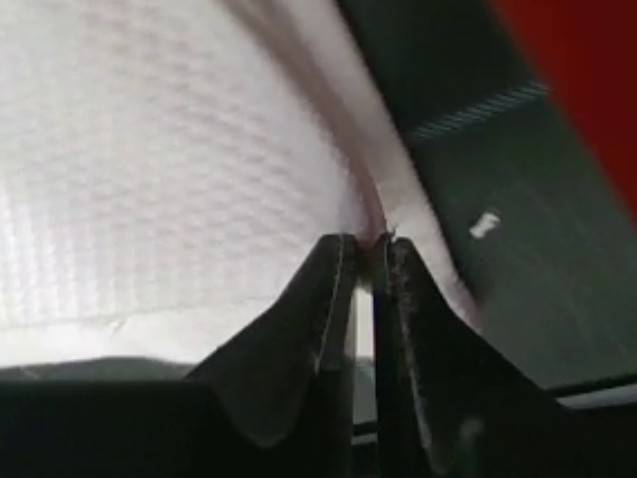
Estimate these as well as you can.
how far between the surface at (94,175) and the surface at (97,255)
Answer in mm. Just about 21 millimetres.
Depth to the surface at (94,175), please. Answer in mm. The surface at (94,175) sits about 168 millimetres away.
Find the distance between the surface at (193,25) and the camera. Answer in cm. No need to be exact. I'd say 14 centimetres.
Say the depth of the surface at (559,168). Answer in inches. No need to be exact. Roughly 6 inches from the viewpoint.
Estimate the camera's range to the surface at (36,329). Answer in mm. Estimated at 202 millimetres.
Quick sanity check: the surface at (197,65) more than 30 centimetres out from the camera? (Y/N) N
